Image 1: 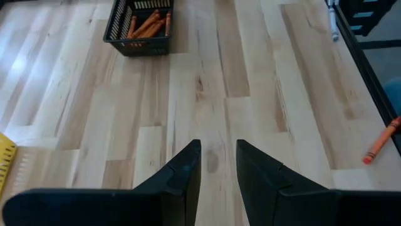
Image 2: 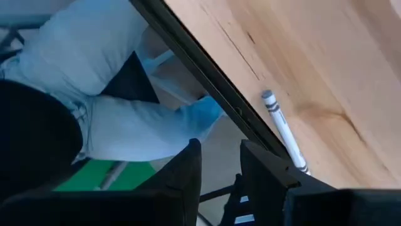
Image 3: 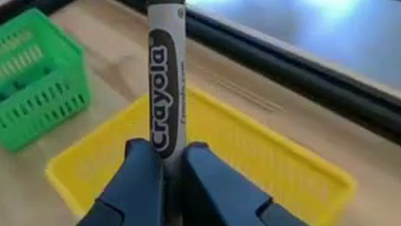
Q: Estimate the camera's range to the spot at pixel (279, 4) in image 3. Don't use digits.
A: two hundred eighteen centimetres
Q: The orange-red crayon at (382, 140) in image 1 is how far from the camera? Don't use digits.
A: twenty-seven centimetres
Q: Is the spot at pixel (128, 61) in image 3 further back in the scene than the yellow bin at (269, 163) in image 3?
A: yes
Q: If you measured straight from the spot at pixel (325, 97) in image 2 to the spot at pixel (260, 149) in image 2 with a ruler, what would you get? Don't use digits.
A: eight centimetres
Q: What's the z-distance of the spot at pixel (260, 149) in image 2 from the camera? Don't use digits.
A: nine centimetres
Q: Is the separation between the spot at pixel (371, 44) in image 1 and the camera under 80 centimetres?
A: no
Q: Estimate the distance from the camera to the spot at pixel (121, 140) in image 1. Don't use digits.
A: thirty centimetres
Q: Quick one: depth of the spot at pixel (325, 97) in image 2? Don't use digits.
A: fourteen centimetres
